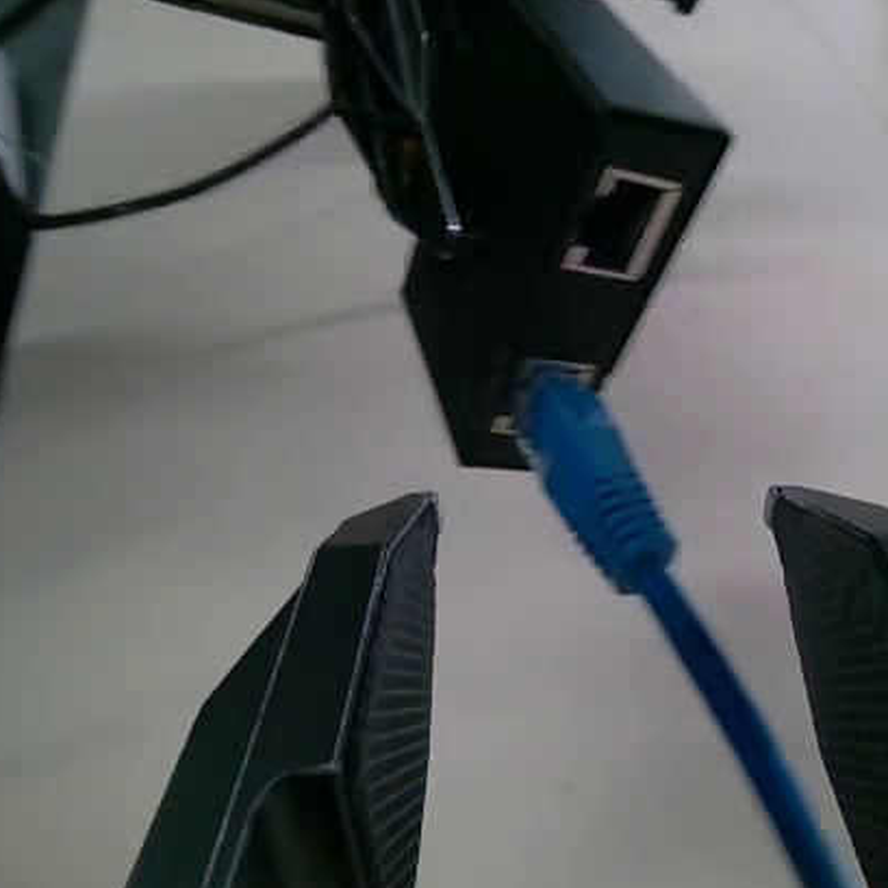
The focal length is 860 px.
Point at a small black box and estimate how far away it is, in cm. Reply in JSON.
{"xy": [578, 150], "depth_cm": 10.4}
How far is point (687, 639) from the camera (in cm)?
9.4
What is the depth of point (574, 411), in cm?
11.7
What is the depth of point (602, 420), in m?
0.115
